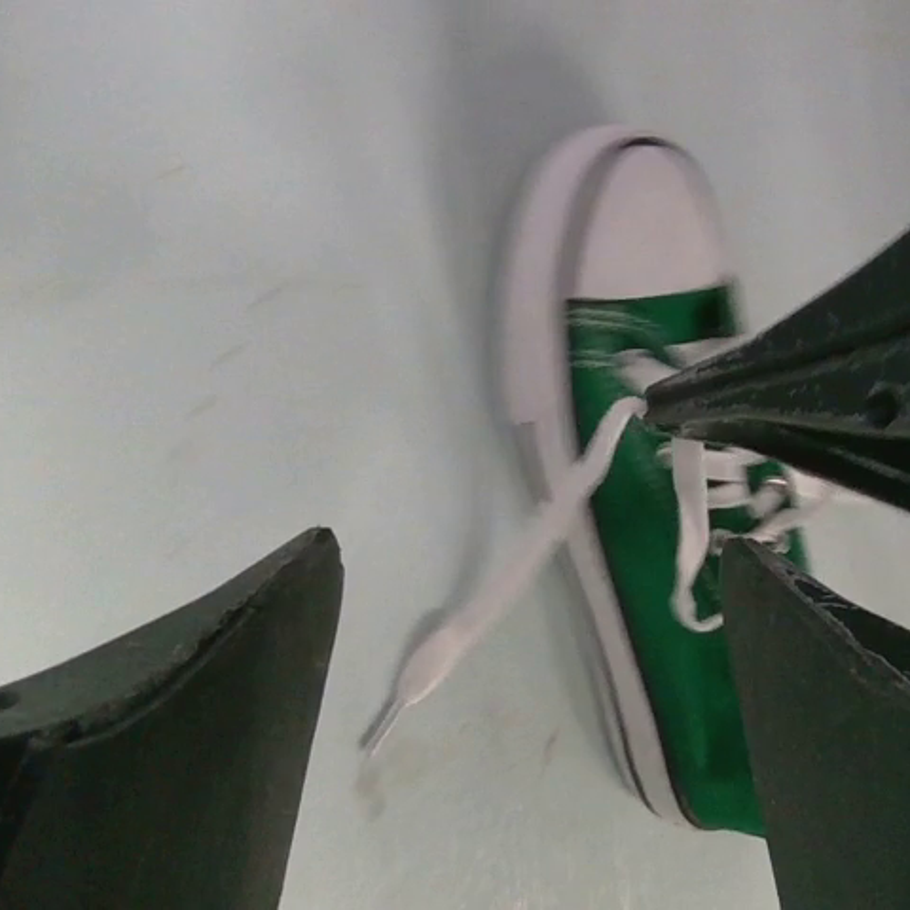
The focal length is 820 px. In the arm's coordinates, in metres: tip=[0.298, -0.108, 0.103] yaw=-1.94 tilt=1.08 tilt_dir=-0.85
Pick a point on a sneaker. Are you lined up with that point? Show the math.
Sneaker: at (615, 283)
Where the gripper would land, going straight down: (295, 526)
Offset right in the image ≈ 0.088 m
Offset up in the image ≈ 0.073 m
Image right, in the arm's axes = (cos(yaw), sin(yaw)) = (cos(-1.94), sin(-1.94)) = (-0.361, -0.933)
Image up, in the arm's axes = (-sin(yaw), cos(yaw)) = (0.933, -0.361)
Move = offset right * image right + offset up * image up = 0.088 * (-0.361, -0.933) + 0.073 * (0.933, -0.361) = (0.036, -0.108) m
Target = tip + move = (0.298, -0.108) + (0.036, -0.108) = (0.334, -0.216) m
Length of the move = sqrt(0.036^2 + (-0.108)^2) = 0.114 m
Lined up (within 0.02 m)? 0.114 >= 0.02, so no
